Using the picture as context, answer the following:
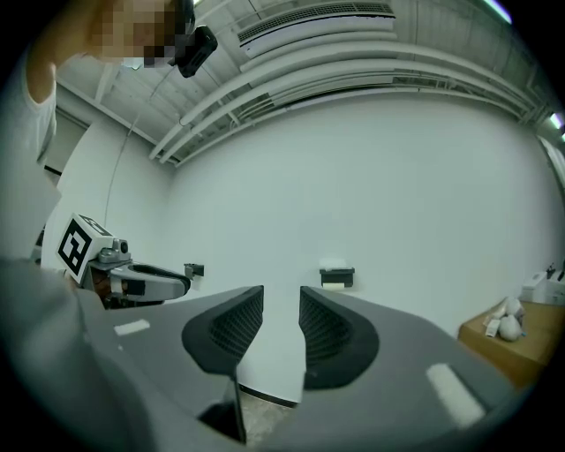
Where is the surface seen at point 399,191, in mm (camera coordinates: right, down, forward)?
(685, -191, 620)

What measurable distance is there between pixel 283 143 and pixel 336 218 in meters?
0.779

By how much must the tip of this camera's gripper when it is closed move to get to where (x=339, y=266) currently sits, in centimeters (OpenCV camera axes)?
(28.0, 15.0, 48.6)

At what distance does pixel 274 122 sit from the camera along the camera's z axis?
46.03 inches

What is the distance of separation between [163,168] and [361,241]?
2.770 metres

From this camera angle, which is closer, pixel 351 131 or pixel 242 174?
pixel 351 131

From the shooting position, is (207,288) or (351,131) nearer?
(351,131)

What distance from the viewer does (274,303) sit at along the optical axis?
0.743m

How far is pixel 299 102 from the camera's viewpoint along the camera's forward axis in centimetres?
97.0

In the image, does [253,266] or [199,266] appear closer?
[253,266]

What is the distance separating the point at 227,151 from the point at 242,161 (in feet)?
1.168

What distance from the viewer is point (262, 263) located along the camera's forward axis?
84.0 centimetres

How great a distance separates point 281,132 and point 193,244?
1358 millimetres

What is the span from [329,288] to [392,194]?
631 millimetres

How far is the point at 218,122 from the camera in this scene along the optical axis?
145.6 cm

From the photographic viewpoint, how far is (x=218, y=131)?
1.600m

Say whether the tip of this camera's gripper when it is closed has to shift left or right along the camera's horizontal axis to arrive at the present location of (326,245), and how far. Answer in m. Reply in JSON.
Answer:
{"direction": "right", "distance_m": 0.253}

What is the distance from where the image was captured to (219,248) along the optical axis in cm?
102.1

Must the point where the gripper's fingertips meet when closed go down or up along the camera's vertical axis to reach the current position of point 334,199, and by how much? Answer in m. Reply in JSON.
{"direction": "up", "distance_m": 0.197}

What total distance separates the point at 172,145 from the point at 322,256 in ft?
8.057

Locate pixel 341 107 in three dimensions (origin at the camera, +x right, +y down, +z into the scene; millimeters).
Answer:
(529, -1048, 912)

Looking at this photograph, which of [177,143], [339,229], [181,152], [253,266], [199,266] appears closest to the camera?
[339,229]

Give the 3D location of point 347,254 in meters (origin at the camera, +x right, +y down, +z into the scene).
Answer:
(0.350, 0.166, 0.665)

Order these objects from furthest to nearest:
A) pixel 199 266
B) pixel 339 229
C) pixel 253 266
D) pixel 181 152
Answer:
pixel 181 152
pixel 199 266
pixel 253 266
pixel 339 229

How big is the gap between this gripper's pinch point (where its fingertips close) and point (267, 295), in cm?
77.6

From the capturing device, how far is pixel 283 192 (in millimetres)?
912

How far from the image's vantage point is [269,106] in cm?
114.9
